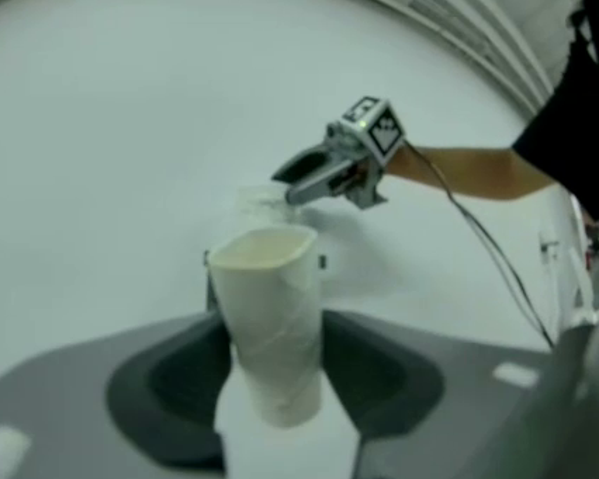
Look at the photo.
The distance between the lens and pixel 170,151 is 13.2 inches.
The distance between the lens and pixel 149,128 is 12.7 inches.
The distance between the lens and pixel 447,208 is 21.6 inches.
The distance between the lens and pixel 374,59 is 23.0 inches.
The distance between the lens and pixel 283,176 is 12.1 inches.
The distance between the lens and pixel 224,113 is 15.0 inches.
